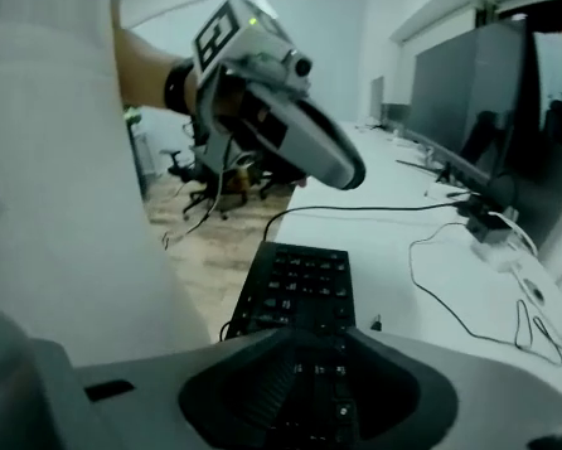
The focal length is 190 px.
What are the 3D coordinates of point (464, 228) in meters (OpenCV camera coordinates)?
(0.402, 0.004, 0.302)

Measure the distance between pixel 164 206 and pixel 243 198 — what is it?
1.012 meters

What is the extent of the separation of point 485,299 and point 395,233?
19.4 cm

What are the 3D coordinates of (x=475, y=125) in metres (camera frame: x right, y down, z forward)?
(0.421, -0.238, 0.263)

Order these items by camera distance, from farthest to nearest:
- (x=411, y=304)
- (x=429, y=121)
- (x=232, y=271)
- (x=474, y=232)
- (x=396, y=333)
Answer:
(x=232, y=271) → (x=429, y=121) → (x=474, y=232) → (x=411, y=304) → (x=396, y=333)

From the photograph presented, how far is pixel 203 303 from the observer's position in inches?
43.80

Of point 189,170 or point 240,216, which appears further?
point 240,216

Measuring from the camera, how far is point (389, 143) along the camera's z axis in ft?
3.241

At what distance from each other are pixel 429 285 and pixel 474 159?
1.086 ft

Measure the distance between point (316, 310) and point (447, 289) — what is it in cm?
20.4

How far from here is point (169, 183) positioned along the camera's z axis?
2724 millimetres

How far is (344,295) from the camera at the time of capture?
0.642 ft

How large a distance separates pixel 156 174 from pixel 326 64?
2.965 m

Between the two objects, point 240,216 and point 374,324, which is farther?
point 240,216

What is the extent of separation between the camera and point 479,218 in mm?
222

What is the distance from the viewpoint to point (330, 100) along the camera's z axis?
6.321ft

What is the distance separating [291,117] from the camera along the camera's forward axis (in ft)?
0.389

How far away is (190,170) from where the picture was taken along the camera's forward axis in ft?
5.120

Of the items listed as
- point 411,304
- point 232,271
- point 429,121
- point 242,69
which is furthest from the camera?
point 232,271

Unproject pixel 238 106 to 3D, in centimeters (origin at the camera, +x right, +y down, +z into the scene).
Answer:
(-3.9, -10.0, 15.1)

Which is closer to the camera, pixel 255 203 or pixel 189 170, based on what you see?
pixel 189 170

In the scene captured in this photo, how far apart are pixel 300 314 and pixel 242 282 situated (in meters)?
1.103

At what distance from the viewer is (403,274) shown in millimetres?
237
